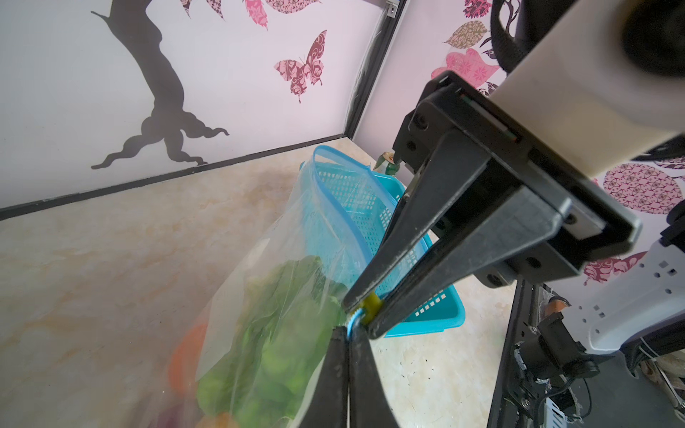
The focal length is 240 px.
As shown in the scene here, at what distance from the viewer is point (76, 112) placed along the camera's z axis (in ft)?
1.228

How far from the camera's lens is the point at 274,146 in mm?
730

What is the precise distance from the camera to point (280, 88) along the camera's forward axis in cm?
63.9

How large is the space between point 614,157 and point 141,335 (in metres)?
0.467

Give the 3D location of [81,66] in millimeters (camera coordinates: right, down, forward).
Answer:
(-391, -188, 350)

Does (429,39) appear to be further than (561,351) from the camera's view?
Yes

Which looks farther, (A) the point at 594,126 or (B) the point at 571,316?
(B) the point at 571,316

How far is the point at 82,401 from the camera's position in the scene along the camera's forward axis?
0.261 m

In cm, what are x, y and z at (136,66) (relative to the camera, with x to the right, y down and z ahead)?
(-35.1, -21.3, 39.8)

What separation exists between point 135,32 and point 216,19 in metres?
0.132

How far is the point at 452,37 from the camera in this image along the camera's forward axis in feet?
2.178

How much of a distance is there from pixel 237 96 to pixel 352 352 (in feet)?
2.019

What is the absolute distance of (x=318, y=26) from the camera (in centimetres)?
60.9

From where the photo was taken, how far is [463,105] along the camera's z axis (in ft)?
0.342

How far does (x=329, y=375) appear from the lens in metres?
0.067

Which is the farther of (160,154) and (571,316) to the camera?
(160,154)

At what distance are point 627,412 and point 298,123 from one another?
1.012 meters
